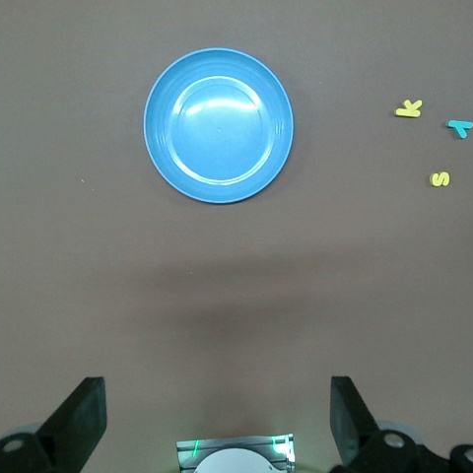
To face the blue plate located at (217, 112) head-on, the hand should translate 2.6 centimeters left and 20.3 centimeters up.
Seen from the camera, the blue plate lies at a depth of 51.2 centimeters.
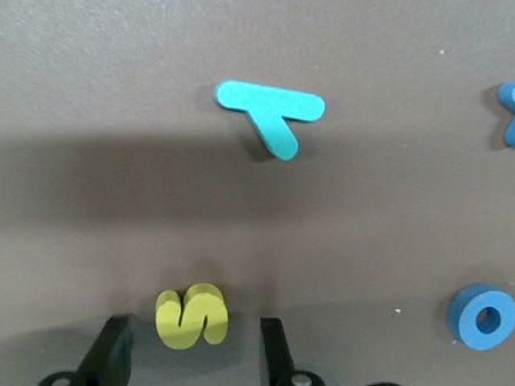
To face the yellow letter head-on, the hand should translate 0.4 centimeters left and 1.2 centimeters up.
Seen from the camera, the yellow letter lies at a depth of 15.0 centimeters.
